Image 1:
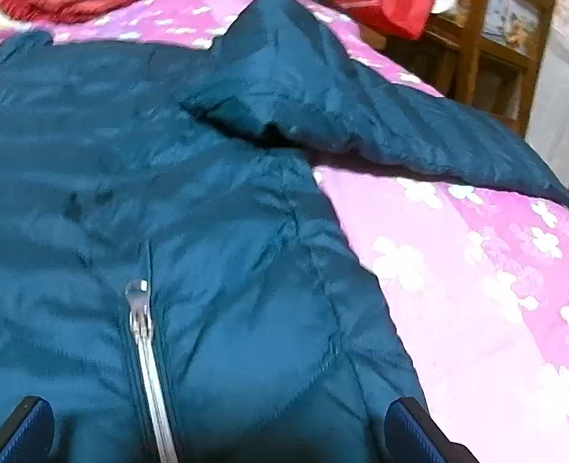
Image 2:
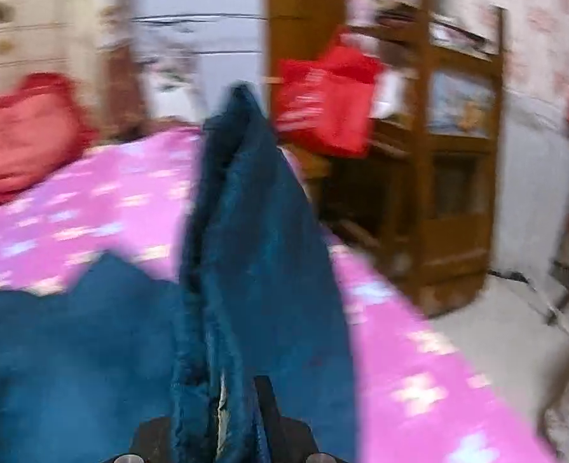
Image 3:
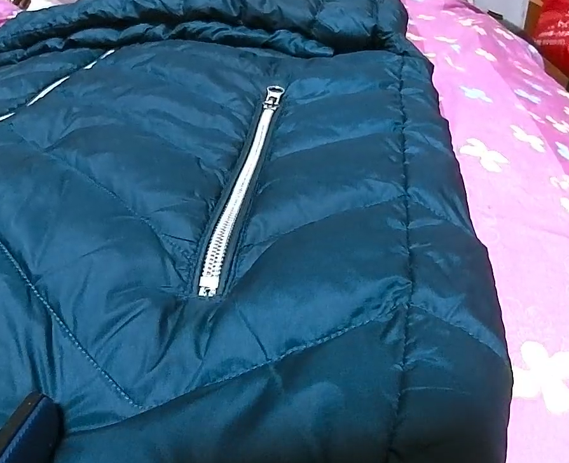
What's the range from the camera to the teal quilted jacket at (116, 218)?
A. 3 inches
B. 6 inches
B

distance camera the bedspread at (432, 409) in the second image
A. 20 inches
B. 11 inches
B

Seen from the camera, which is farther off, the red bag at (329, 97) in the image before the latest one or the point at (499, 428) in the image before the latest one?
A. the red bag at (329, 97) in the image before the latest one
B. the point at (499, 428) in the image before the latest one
A

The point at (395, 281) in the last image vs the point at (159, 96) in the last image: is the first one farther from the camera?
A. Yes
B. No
B

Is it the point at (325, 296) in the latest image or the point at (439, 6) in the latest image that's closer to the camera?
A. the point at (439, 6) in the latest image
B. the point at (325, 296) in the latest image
B

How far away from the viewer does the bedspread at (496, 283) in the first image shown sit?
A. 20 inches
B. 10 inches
B

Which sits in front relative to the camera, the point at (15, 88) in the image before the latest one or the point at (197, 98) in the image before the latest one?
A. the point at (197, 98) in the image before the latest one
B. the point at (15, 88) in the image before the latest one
B

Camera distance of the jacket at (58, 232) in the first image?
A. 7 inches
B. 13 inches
A

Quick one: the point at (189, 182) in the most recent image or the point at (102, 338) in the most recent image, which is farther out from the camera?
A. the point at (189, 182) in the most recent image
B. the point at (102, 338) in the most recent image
A

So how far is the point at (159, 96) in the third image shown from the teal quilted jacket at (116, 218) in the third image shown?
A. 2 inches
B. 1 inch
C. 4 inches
C

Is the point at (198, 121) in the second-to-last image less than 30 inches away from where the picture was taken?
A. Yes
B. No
B

